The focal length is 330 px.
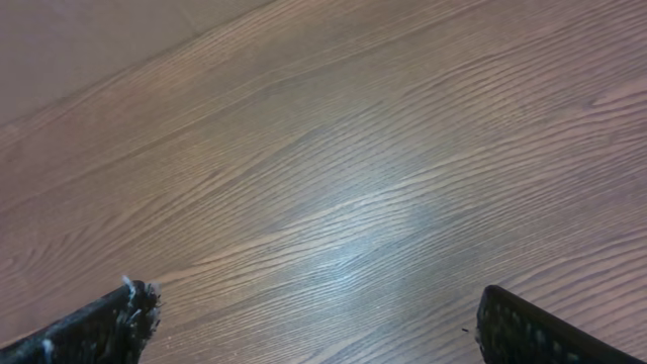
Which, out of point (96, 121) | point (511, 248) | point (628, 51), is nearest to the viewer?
point (511, 248)

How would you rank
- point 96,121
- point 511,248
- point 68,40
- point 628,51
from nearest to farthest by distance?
1. point 511,248
2. point 628,51
3. point 68,40
4. point 96,121

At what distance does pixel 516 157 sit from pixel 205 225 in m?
0.44

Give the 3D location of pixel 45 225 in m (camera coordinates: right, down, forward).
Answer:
(-0.448, 0.074, 0.530)

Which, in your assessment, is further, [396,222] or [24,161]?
[24,161]

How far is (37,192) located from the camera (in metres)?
0.55

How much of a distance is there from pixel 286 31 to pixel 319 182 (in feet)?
0.88

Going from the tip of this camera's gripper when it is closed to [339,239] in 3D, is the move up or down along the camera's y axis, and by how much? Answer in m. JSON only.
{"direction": "down", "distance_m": 0.044}

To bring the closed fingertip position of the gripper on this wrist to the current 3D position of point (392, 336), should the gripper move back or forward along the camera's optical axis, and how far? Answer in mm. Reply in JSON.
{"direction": "forward", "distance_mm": 306}

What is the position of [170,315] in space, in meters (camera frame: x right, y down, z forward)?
(-0.210, 0.189, 0.456)

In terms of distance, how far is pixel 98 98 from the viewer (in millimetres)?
579

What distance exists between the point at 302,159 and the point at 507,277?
307 millimetres

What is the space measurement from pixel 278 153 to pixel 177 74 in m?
0.24

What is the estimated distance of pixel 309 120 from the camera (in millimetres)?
496

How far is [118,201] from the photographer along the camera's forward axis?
0.52m

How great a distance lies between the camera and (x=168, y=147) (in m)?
0.53

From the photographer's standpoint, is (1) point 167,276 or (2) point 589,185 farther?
(1) point 167,276

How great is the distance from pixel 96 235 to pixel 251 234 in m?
0.26

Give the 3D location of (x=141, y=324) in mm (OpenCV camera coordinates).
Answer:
(-47, 37, 85)

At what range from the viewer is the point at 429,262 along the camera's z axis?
41.5 centimetres

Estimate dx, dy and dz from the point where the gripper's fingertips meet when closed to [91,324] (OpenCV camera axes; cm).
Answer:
(-4.8, -0.4, -2.6)

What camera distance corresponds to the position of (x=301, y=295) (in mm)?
432

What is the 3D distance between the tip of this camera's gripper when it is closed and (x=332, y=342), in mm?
359

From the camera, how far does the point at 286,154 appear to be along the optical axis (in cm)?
48.8

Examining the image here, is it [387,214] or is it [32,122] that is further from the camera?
[32,122]

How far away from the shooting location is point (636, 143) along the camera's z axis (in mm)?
408

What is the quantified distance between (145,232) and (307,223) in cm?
25.3
